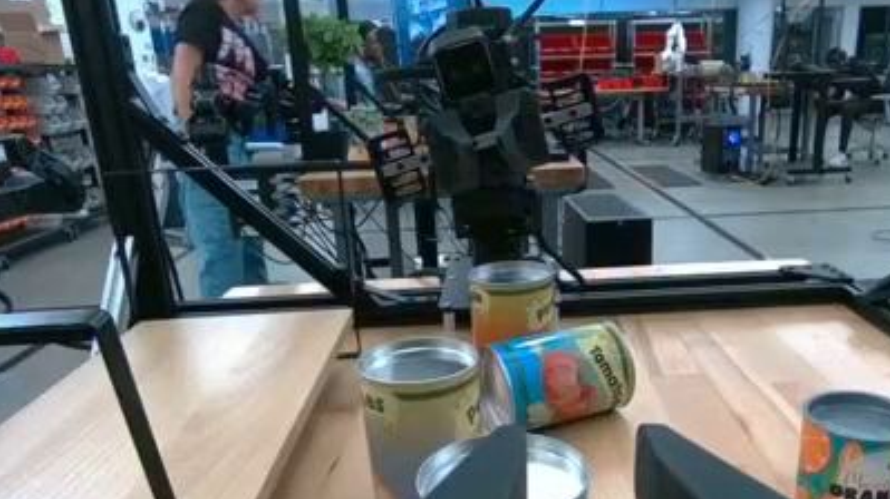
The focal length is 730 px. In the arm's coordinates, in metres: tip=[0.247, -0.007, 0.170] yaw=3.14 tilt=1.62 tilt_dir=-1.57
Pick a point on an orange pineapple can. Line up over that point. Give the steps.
Orange pineapple can: pixel (862, 437)
Spot straight below the gripper: below the image
Offset right in the image ~ 0.163 m
Offset up in the image ~ 0.248 m
Image right, in the arm's axes = (cos(yaw), sin(yaw)) = (cos(3.14), sin(3.14)) = (-1.000, 0.002)
Image up, in the arm's axes = (-sin(yaw), cos(yaw)) = (-0.002, -1.000)
Move = offset right * image right + offset up * image up = 0.163 * (-1.000, 0.002) + 0.248 * (-0.002, -1.000) = (-0.163, -0.248) m
Goal = tip + move = (0.247, -0.007) + (-0.163, -0.248) = (0.084, -0.255) m
Length of the move = sqrt((-0.163)**2 + (-0.248)**2) = 0.297 m
Lined up to begin with (within 0.02 m)? 0.297 >= 0.02, so no
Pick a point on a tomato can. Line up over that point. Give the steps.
Tomato can: pixel (558, 375)
Spot straight below the gripper: below the image
Offset right in the image ~ 0.007 m
Offset up in the image ~ 0.371 m
Image right, in the arm's axes = (cos(yaw), sin(yaw)) = (cos(3.14), sin(3.14)) = (-1.000, 0.002)
Image up, in the arm's axes = (-sin(yaw), cos(yaw)) = (-0.002, -1.000)
Move = offset right * image right + offset up * image up = 0.007 * (-1.000, 0.002) + 0.371 * (-0.002, -1.000) = (-0.008, -0.371) m
Goal = tip + move = (0.247, -0.007) + (-0.008, -0.371) = (0.239, -0.378) m
Length of the move = sqrt((-0.008)**2 + (-0.371)**2) = 0.371 m
Lined up to begin with (within 0.02 m)? 0.371 >= 0.02, so no
